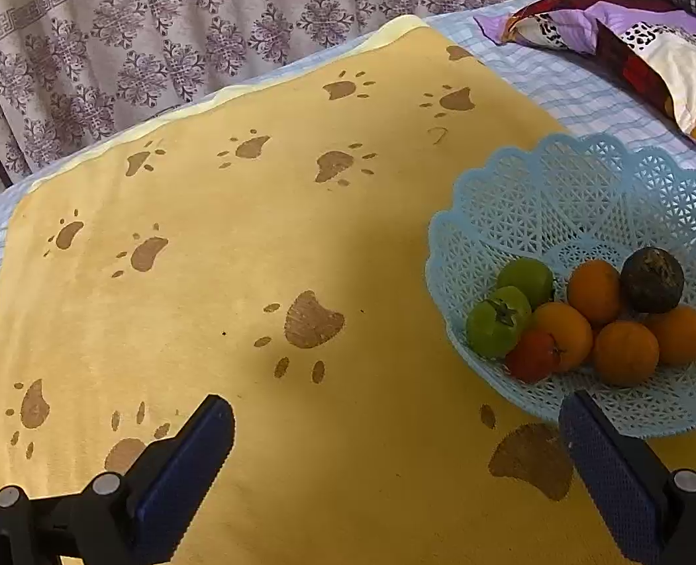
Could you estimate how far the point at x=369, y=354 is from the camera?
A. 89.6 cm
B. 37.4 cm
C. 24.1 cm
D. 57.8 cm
C
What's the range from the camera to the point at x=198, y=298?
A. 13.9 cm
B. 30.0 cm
B
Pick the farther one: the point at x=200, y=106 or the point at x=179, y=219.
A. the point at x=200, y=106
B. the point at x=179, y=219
A
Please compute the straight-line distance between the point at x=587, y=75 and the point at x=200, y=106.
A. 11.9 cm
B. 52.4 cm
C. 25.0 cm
B
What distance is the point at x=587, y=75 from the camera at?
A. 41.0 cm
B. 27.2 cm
A
